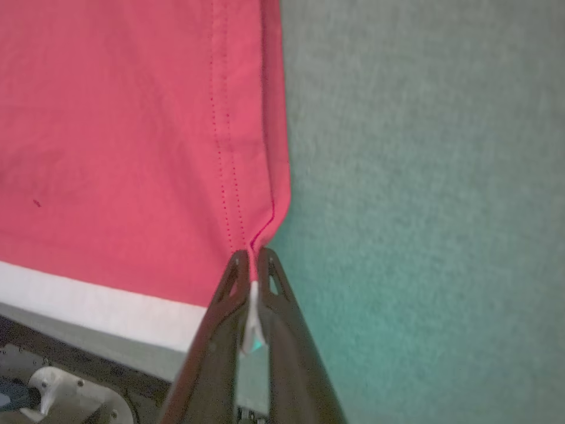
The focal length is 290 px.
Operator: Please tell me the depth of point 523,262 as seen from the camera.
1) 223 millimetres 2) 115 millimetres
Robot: 2) 115 millimetres
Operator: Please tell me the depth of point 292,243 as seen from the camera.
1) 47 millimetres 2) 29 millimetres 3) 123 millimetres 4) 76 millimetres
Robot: 3) 123 millimetres
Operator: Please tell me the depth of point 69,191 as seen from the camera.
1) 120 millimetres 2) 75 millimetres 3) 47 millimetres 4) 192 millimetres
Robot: 1) 120 millimetres
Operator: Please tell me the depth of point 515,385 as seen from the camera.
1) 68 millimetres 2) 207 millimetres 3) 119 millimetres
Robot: 3) 119 millimetres
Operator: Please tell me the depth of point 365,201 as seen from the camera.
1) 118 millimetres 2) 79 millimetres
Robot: 1) 118 millimetres
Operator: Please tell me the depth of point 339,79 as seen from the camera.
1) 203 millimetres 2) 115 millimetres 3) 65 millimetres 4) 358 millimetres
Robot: 2) 115 millimetres
